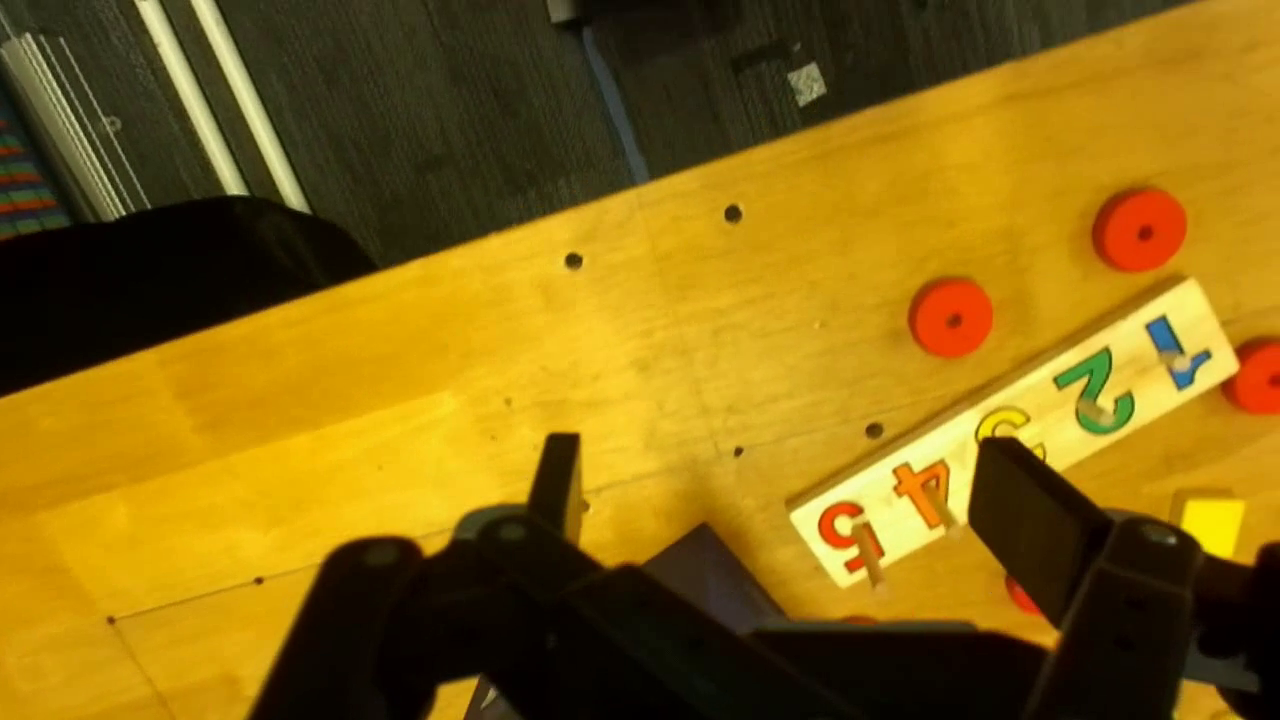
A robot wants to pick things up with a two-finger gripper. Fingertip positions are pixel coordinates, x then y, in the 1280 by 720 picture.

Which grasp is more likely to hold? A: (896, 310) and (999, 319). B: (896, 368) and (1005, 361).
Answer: A

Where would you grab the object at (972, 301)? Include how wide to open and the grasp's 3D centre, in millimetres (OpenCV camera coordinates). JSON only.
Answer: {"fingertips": [[905, 361], [992, 266]], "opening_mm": 59, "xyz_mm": [145, -23, 349]}

